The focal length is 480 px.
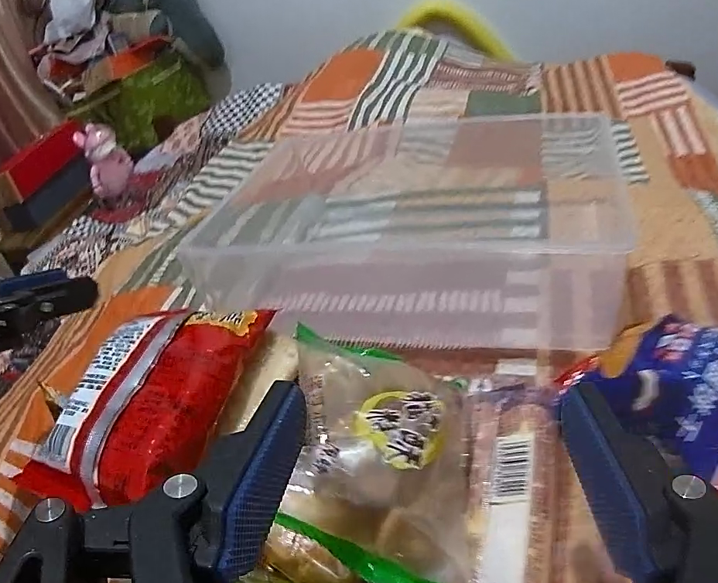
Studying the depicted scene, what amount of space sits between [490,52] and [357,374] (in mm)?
1599

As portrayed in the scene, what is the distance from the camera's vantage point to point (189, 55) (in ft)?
5.40

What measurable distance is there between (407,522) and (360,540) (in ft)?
0.06

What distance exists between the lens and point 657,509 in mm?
59

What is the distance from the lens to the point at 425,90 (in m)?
0.70

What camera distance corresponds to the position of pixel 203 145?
1.17 m

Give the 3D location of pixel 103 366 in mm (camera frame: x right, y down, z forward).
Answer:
(-112, 33, 185)

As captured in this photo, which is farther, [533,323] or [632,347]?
[533,323]

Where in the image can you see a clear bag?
(384, 459)

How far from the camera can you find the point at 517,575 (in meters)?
0.14

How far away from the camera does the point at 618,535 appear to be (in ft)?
0.21

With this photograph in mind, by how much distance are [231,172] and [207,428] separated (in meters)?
0.61

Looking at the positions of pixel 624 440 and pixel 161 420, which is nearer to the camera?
pixel 624 440

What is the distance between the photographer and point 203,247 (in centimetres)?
30.8

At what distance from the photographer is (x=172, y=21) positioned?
60.90 inches

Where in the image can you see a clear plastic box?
(414,233)

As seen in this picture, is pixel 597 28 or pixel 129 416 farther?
pixel 597 28

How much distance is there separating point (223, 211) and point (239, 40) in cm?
169.4

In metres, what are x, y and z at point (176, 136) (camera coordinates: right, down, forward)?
(-0.542, -0.440, 1.275)
